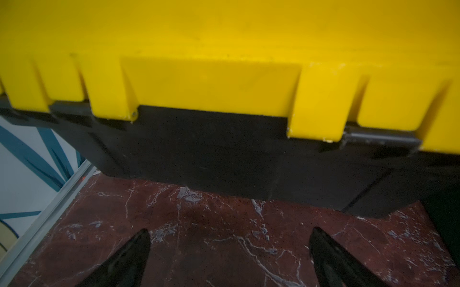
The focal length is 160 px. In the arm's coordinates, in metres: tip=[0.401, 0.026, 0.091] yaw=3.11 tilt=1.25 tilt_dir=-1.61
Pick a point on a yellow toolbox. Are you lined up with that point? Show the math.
Yellow toolbox: at (224, 62)
Going straight down, the gripper lands at: (229, 262)
Error right in the image: about -0.002 m
Error up in the image: about 0.038 m
Image right, in the arm's axes = (cos(yaw), sin(yaw)) = (cos(3.11), sin(3.11)) = (-1.000, 0.032)
Image up, in the arm's axes = (-sin(yaw), cos(yaw)) = (-0.032, -1.000)
Move = error right * image right + error up * image up = -0.002 * (-1.000, 0.032) + 0.038 * (-0.032, -1.000) = (0.001, -0.038) m
Goal = tip + move = (0.401, 0.026) + (0.001, -0.038) = (0.402, -0.012) m
Distance to move = sqrt(0.001^2 + (-0.038)^2) = 0.038 m
Lined up (within 0.02 m)? 0.038 >= 0.02, so no
